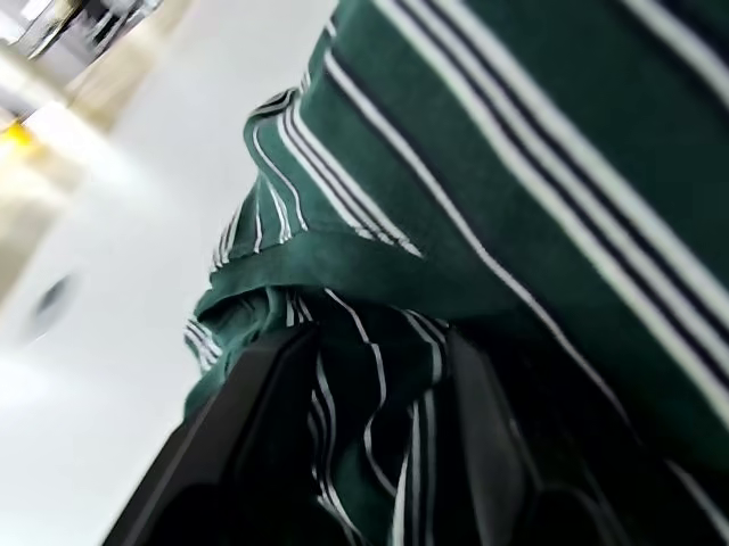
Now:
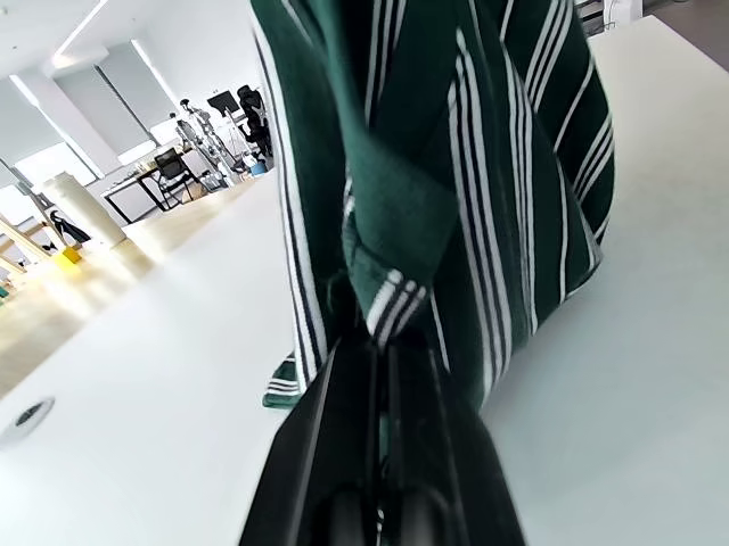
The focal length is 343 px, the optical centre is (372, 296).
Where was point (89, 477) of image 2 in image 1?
[149, 362]
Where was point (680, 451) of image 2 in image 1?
out of view
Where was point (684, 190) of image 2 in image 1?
out of view
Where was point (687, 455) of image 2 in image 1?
out of view
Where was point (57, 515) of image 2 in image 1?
[128, 409]
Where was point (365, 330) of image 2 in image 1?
moved
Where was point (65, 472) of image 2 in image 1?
[117, 363]
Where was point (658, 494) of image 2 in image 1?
out of view
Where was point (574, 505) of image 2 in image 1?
out of view
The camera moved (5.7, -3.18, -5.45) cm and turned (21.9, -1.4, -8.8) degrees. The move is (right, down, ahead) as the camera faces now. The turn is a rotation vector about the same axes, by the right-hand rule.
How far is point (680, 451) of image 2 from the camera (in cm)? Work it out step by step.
In image 1: out of view, so can't triangulate
Estimated depth ≈ 11.0 cm
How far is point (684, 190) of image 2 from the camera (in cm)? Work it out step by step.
In image 1: out of view, so can't triangulate
Estimated depth ≈ 19.8 cm
